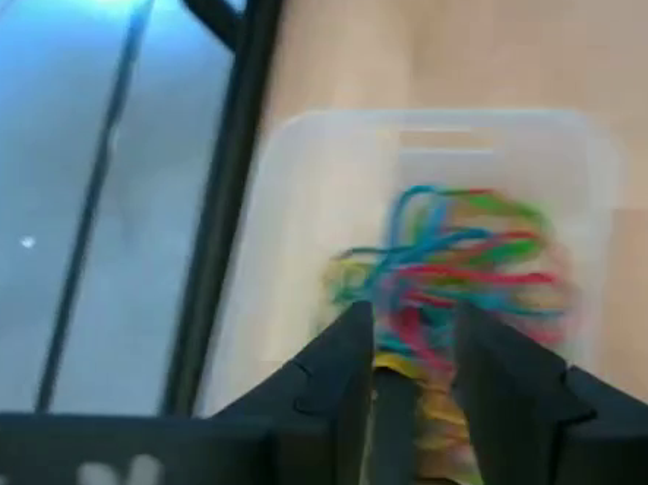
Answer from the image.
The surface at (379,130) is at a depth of 27.8 cm.
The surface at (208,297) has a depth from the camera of 29.6 cm.
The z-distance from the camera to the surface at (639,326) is 19.7 cm.
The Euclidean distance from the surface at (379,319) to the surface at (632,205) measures 12.9 cm.
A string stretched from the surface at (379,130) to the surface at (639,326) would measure 16.8 cm.
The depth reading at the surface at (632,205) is 21.0 cm.
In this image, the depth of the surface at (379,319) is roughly 20.6 cm.
